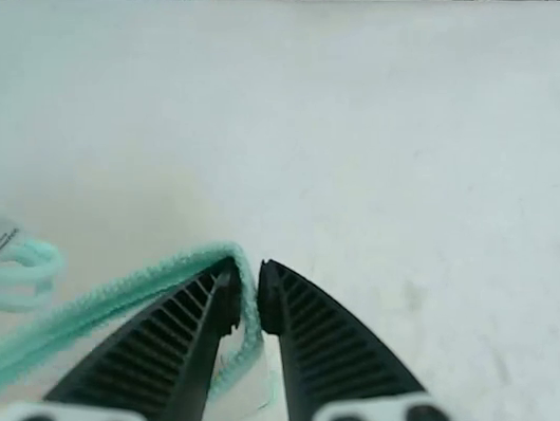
Question: Give me the range from the camera to the spot at (61, 287). [mm]
Answer: 335 millimetres

Question: Give me the range from the camera to the spot at (262, 168). [mm]
Answer: 334 millimetres

Question: Give me the range from the camera to the spot at (555, 269). [mm]
Answer: 279 millimetres

